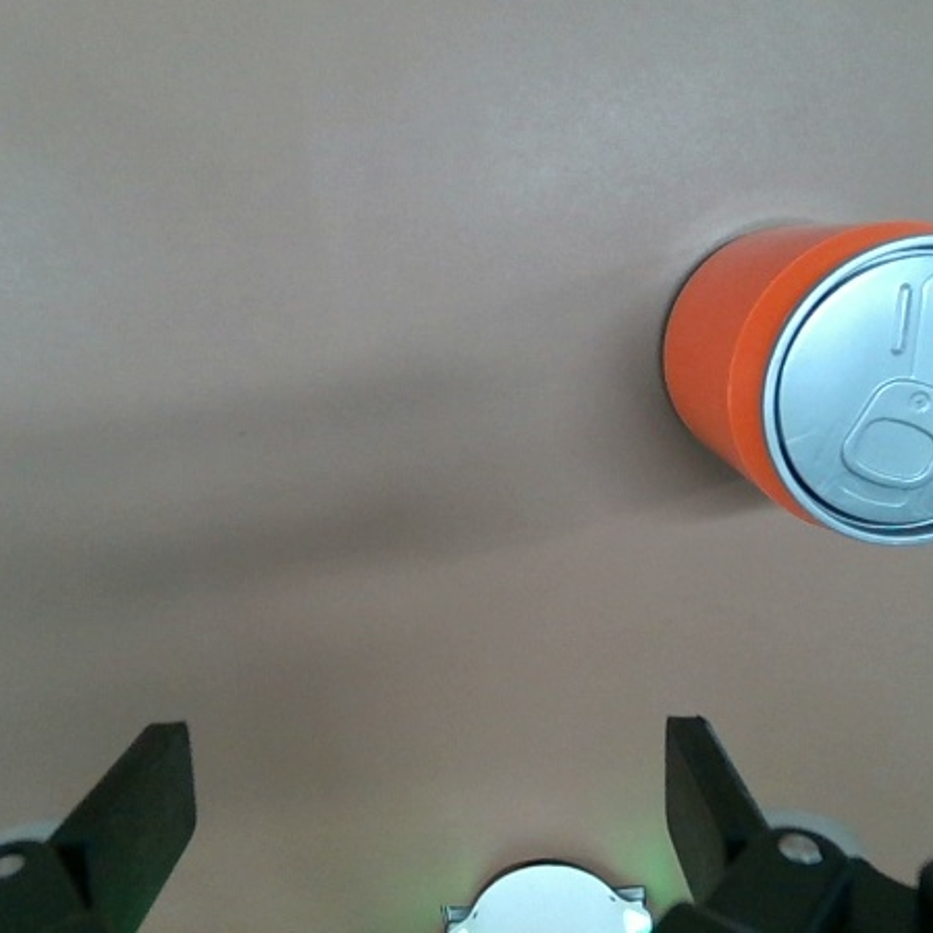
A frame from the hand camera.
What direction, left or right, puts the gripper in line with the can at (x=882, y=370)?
right

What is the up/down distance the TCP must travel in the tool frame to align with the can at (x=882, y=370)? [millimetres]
up: 65 mm

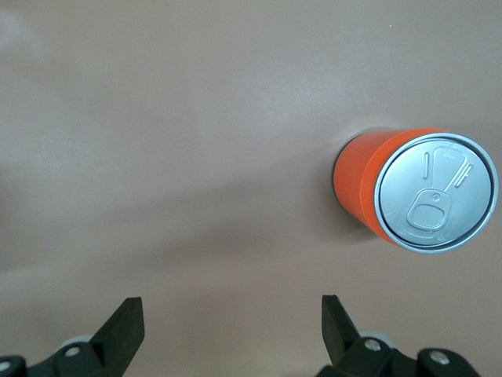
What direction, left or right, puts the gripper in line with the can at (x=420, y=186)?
right

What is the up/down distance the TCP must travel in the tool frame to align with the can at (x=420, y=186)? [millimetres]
up: 36 mm

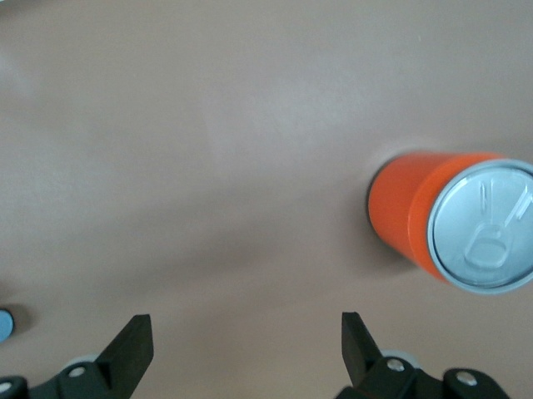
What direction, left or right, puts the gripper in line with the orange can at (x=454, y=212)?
right

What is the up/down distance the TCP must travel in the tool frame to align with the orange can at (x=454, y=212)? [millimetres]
up: 20 mm

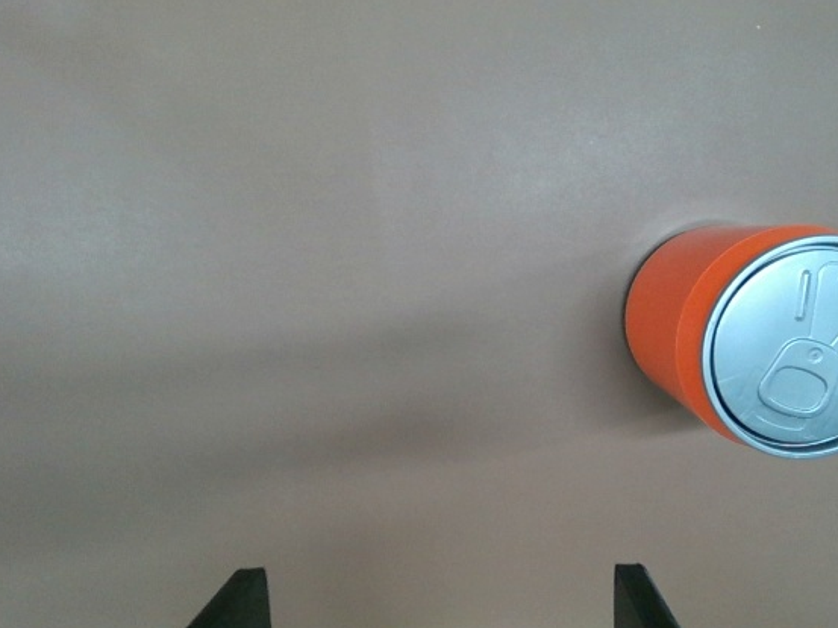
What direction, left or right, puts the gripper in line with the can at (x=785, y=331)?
right

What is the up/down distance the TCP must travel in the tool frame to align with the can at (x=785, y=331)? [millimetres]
up: 50 mm

